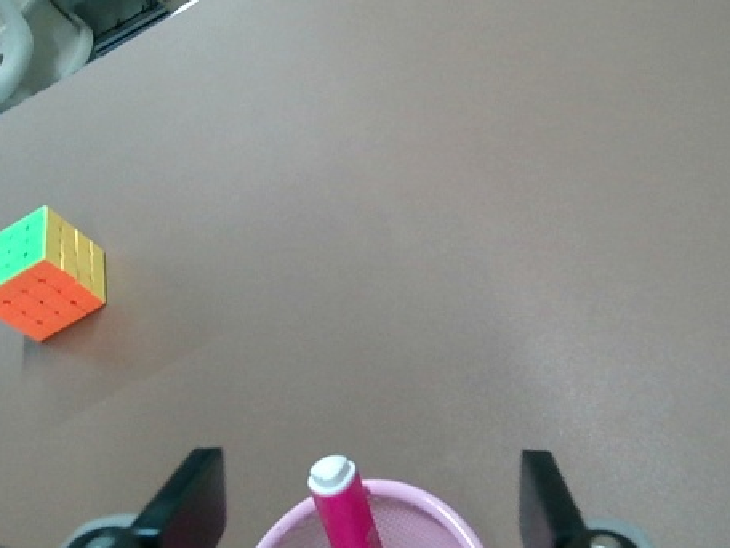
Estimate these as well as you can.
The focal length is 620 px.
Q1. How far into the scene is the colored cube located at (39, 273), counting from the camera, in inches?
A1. around 17.0 in

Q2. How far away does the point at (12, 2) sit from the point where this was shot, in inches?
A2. around 51.3 in

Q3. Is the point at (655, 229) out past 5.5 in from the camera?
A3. yep

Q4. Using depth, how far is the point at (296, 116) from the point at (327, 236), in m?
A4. around 0.140 m

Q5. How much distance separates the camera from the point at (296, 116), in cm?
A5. around 50.4 cm

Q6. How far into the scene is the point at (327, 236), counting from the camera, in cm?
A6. around 41.5 cm

